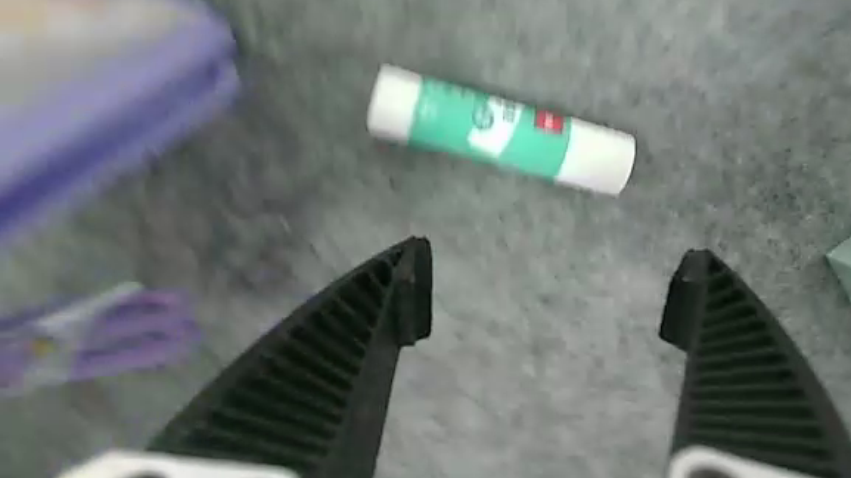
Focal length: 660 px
[request] Give the depth of the green-and-white glue stick relative to the camera.
[reply] 0.21m
[request] For a 0.01m opening, is the green-and-white glue stick narrow enough? Answer yes or no.
[reply] no
[request] Compute the real length of the green-and-white glue stick.
[reply] 0.09m
